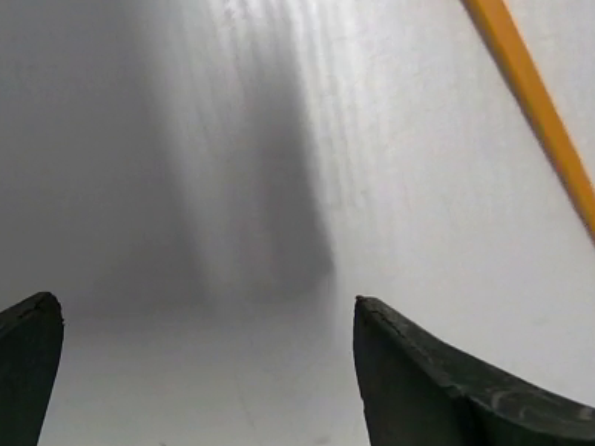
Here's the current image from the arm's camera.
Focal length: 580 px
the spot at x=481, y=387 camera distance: 8.7 centimeters
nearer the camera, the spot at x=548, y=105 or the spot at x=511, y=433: the spot at x=511, y=433
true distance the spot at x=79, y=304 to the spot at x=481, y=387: 11.2 centimeters
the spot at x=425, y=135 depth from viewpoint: 16.1 centimeters
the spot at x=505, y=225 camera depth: 17.8 centimeters
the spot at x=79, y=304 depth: 15.6 centimeters
